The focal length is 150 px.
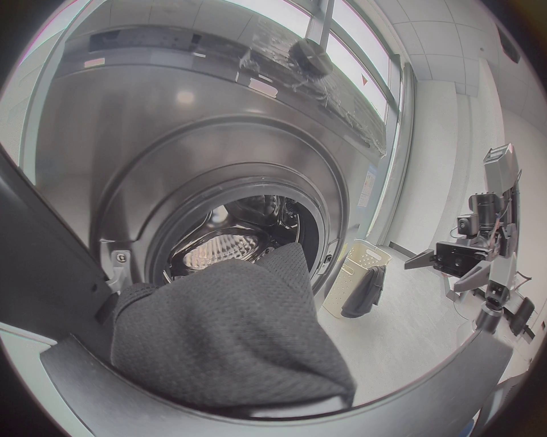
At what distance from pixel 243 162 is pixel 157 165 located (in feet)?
0.292

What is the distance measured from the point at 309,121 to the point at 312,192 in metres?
0.108

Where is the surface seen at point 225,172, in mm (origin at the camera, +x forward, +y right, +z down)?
(153, -51, -50)

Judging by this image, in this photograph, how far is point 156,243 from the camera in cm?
13.6

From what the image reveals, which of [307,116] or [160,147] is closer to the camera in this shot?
[160,147]

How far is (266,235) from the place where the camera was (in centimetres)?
60.3

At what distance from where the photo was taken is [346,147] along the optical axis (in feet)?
0.753

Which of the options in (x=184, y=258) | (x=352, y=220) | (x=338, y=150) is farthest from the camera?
(x=184, y=258)

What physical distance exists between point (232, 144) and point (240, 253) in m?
0.488

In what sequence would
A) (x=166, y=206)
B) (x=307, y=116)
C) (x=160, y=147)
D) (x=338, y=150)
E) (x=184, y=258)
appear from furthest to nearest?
(x=184, y=258)
(x=338, y=150)
(x=307, y=116)
(x=166, y=206)
(x=160, y=147)

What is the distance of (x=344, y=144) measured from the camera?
0.732ft

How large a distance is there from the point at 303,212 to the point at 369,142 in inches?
8.07

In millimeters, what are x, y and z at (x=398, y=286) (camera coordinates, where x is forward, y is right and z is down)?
(1036, 1167, 628)

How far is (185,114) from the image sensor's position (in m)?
0.105

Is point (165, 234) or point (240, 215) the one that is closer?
point (165, 234)

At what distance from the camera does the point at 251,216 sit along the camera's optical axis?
0.532m

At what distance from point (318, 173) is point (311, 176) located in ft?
0.045

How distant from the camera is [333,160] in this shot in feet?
0.739

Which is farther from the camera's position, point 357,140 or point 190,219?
point 357,140

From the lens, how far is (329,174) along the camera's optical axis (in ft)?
0.775

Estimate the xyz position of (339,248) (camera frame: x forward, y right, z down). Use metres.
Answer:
(0.354, 0.170, 0.077)

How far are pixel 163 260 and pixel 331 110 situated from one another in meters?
0.294

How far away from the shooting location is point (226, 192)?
0.523 ft
